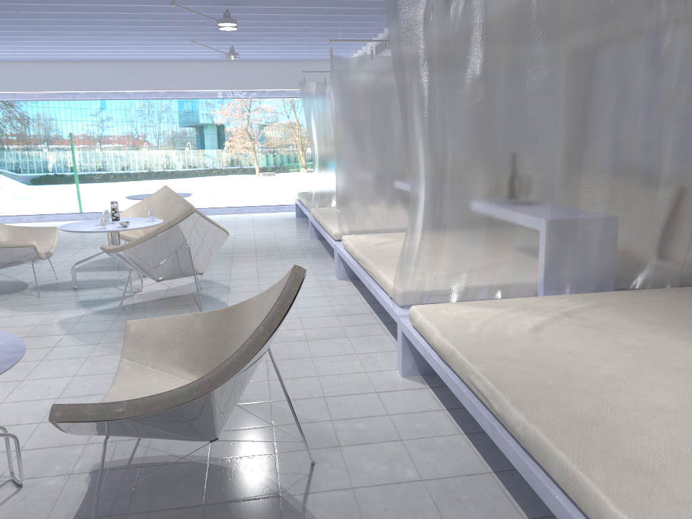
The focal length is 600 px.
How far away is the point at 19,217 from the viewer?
9.52 meters

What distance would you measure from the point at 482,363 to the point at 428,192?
104 centimetres

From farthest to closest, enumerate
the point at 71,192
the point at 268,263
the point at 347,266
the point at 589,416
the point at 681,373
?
the point at 71,192
the point at 268,263
the point at 347,266
the point at 681,373
the point at 589,416

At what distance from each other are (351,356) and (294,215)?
6585 millimetres

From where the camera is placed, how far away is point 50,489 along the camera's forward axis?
2.10 meters

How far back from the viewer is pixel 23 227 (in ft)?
17.6

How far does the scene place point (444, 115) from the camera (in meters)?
2.89

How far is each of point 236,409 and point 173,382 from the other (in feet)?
1.61

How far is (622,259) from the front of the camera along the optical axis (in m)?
3.16

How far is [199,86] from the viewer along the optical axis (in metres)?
9.46

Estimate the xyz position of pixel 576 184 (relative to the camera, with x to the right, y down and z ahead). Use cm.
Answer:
(119, -39, 310)

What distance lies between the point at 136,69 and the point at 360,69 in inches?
223

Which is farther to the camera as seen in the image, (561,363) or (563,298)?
(563,298)

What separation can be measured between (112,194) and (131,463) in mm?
9866

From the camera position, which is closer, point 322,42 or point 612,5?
point 612,5

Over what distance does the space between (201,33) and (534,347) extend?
254 inches

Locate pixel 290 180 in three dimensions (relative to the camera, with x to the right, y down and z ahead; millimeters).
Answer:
(-1091, -1541, 11732)

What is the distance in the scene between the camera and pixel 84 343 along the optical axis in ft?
12.0

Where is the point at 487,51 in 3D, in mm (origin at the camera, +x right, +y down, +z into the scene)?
(659, -970, 2788)

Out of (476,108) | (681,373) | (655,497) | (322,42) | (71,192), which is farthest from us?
(71,192)

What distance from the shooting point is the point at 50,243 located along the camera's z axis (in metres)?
5.28

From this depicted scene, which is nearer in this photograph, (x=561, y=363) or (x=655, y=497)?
(x=655, y=497)

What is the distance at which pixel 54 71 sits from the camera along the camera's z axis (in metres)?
9.08
